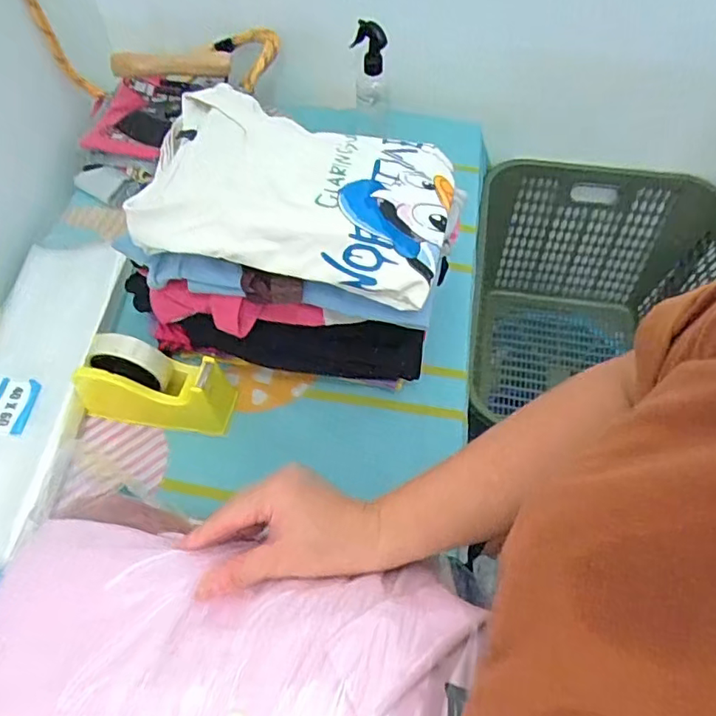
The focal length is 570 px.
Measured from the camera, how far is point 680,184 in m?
1.050

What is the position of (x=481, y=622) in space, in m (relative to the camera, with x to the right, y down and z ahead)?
(0.075, 0.161, 0.350)

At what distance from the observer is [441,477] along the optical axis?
388 mm

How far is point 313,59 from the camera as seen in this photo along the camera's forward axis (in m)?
0.863

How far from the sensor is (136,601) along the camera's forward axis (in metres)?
0.356

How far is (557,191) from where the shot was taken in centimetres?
108.4

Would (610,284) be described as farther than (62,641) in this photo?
Yes

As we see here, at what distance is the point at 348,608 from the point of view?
346mm

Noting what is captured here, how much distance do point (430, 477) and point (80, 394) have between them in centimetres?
41.6

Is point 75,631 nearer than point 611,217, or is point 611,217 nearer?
point 75,631

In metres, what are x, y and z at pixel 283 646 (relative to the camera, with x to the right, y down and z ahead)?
(-0.043, 0.169, 0.336)

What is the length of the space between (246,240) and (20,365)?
34.2 centimetres

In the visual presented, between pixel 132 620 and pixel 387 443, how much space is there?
34.9 cm

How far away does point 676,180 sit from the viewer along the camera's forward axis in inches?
41.34

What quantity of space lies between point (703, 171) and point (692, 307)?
3.249 ft

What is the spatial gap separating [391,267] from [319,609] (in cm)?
30.7

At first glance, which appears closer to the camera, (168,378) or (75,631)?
(75,631)

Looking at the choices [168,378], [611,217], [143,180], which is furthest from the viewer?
[611,217]

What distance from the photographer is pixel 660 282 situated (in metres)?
1.198

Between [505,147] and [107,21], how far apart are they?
0.697 meters

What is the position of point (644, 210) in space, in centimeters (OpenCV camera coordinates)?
(54.1, -28.0, 108.7)

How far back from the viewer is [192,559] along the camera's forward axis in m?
0.366

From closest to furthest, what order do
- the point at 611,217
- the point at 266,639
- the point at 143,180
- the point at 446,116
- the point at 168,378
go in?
the point at 266,639 < the point at 168,378 < the point at 143,180 < the point at 446,116 < the point at 611,217
